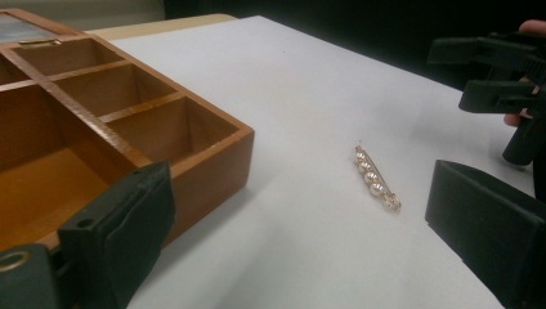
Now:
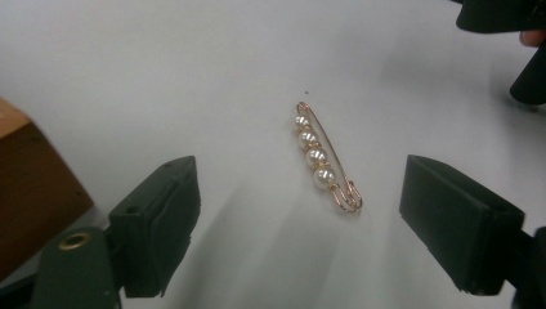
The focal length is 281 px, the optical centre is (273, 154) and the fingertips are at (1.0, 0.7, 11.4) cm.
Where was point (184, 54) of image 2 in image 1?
[279, 110]
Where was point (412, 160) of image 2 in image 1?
[441, 165]
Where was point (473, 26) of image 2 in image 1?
[468, 107]
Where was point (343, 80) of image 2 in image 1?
[384, 135]
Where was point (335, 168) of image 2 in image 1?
[384, 185]
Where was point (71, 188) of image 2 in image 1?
[244, 171]
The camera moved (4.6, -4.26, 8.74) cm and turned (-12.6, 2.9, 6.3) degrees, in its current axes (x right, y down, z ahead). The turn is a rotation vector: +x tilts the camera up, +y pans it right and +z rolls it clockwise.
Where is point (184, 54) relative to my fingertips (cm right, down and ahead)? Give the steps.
Match in image 1: (279, 110)
Lens distortion: small
With the camera's turn undone = (279, 110) rotated by (12.6, -2.9, -6.3) degrees = (256, 44)
Disparity in x = 256 − 184 = 72 px
Pixels from centre = 256 − 273 = -17 px
Depth = (focal length × move right − pixels from centre × move ahead) ÷ disparity = (281 × 4.6 − (-17) × 8.74) ÷ 72 = (1292.6 − (-148.58)) ÷ 72 = 1441.18 ÷ 72 = 20.0 cm
Right of the camera = (x − centre x) × depth ÷ focal length = (184 − 273) × 20.0 ÷ 281 = -6.3 cm
Down from the camera = (y − centre y) × depth ÷ focal length = (54 − 154) × 20.0 ÷ 281 = -7.1 cm
From the fingertips = (right, down, depth) − fingertips = (-6.3, -7.1, 20.0) − (1.0, 0.7, 11.4) = (-7.3, -7.8, 8.6) cm
Between the fingers? no
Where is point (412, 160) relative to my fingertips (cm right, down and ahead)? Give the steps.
Match in image 1: (441, 165)
Lens distortion: small
With the camera's turn undone = (441, 165) rotated by (12.6, -2.9, -6.3) degrees = (423, 86)
Disparity in y = 86 − 160 = -74 px
Pixels from centre = 86 − 154 = -68 px
Depth = (focal length × move down − pixels from centre × move ahead) ÷ disparity = (281 × (-4.26) − (-68) × 8.74) ÷ (-74) = (-1197.06 − (-594.32)) ÷ (-74) = -602.74 ÷ (-74) = 8.1 cm
Right of the camera = (x − centre x) × depth ÷ focal length = (412 − 273) × 8.1 ÷ 281 = 4.0 cm
Down from the camera = (y − centre y) × depth ÷ focal length = (160 − 154) × 8.1 ÷ 281 = 0.2 cm
From the fingertips = (right, down, depth) − fingertips = (4.0, 0.2, 8.1) − (1.0, 0.7, 11.4) = (3.0, -0.5, -3.3) cm
Between the fingers? maybe
